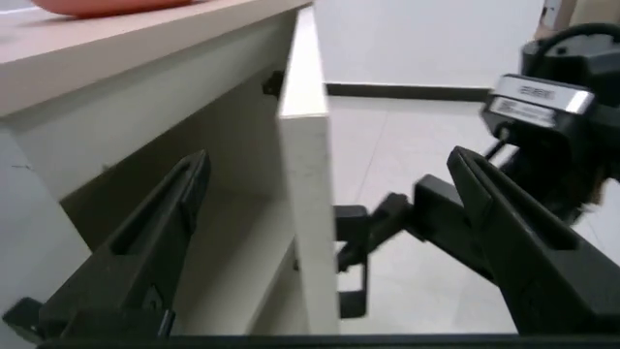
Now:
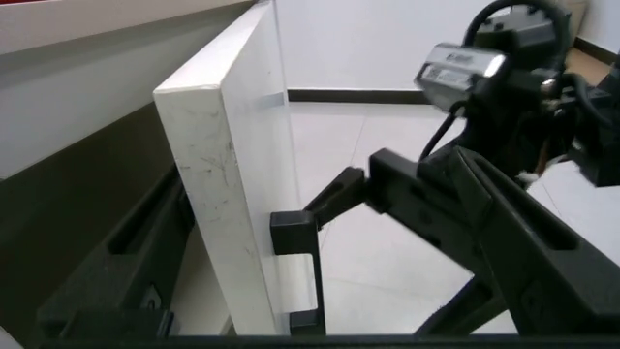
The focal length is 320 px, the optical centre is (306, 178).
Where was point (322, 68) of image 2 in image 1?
[345, 63]
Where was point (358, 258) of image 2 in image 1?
[377, 251]
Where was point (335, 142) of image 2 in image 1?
[356, 137]
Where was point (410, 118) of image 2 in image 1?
[432, 116]
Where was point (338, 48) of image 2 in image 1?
[363, 44]
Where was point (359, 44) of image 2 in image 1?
[384, 39]
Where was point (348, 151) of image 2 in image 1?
[369, 147]
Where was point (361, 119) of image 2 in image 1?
[383, 115]
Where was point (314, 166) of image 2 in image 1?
[335, 160]
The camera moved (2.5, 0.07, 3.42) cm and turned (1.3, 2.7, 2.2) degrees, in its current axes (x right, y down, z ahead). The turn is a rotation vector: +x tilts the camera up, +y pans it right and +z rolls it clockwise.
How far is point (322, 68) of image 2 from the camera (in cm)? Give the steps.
Same point in image 1: (345, 63)
Lens distortion: small
With the camera's turn undone = (345, 63) rotated by (-1.3, -2.7, -2.2) degrees = (325, 71)
Parallax in x = 325 − 322 = 3 px, too small to triangulate
Estimated depth ≈ 168.0 cm
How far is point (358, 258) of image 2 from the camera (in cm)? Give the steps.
Same point in image 1: (377, 251)
Lens distortion: small
With the camera's turn undone = (377, 251) rotated by (-1.3, -2.7, -2.2) degrees = (365, 255)
Parallax in x = 365 − 358 = 7 px, too small to triangulate
Estimated depth ≈ 98.2 cm
